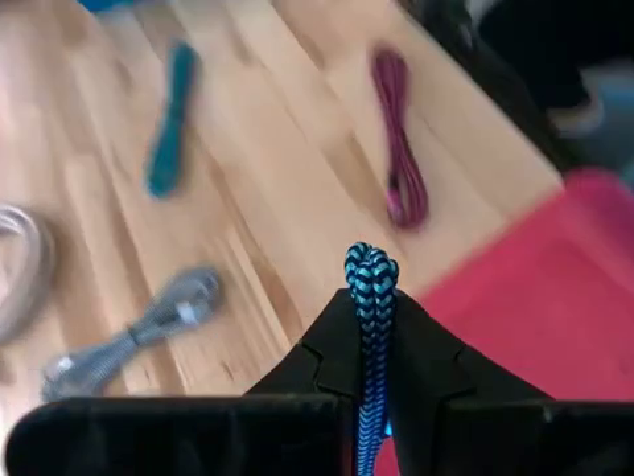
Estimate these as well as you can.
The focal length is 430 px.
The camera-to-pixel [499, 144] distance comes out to 13.0 inches.
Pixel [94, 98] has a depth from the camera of 18.2 inches.
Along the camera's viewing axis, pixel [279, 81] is 16.0 inches out.
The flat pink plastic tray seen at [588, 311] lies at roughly 10.7 inches from the camera.
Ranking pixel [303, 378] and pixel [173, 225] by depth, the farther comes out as pixel [173, 225].
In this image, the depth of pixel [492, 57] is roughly 14.0 inches.
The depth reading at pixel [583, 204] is 11.5 inches.
